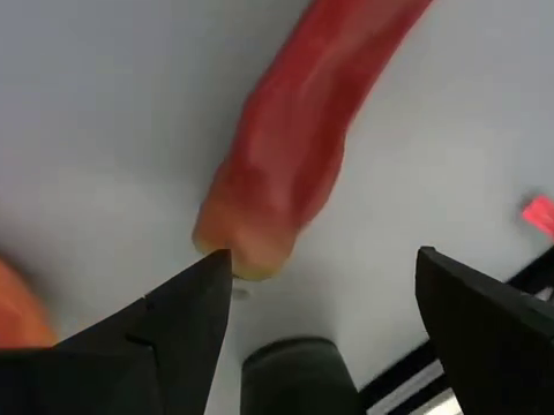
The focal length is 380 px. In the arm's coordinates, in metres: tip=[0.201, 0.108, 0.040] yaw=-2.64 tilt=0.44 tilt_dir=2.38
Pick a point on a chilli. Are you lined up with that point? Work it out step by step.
Chilli: at (289, 137)
Spot straight below the gripper: (314, 189)
Error right in the picture: about -0.008 m
Error up in the picture: about 0.019 m
Picture right, in the arm's axes = (cos(yaw), sin(yaw)) = (cos(-2.64), sin(-2.64)) = (-0.877, -0.481)
Picture up, in the arm's axes = (-sin(yaw), cos(yaw)) = (0.481, -0.877)
Move = error right * picture right + error up * picture up = -0.008 * (-0.877, -0.481) + 0.019 * (0.481, -0.877) = (0.016, -0.013) m
Goal = tip + move = (0.201, 0.108) + (0.016, -0.013) = (0.217, 0.095) m
Distance to move = sqrt(0.016^2 + (-0.013)^2) = 0.021 m
Lined up (within 0.02 m)? 0.021 >= 0.02, so no
